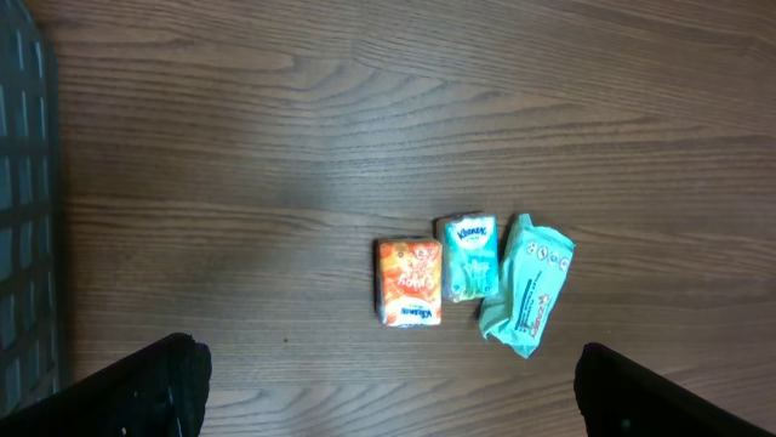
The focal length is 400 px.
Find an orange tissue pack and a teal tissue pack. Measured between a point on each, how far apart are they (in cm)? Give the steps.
Orange tissue pack: pixel (408, 282), depth ~ 33.1 cm
Teal tissue pack: pixel (468, 256), depth ~ 34.2 cm
Difference across the image ~ 5.7 cm
Depth difference = 34.2 - 33.1 = 1.1 cm
Straight-line distance = sqrt(difference across the image**2 + depth difference**2) = sqrt(5.7**2 + 1.1**2) = 5.8 cm
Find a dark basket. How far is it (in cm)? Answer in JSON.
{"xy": [24, 208], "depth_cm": 22.1}
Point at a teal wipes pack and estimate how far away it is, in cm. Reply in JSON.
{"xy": [529, 283], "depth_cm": 36.9}
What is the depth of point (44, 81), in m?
0.26
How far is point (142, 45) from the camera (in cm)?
28.2
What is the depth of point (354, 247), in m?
0.35
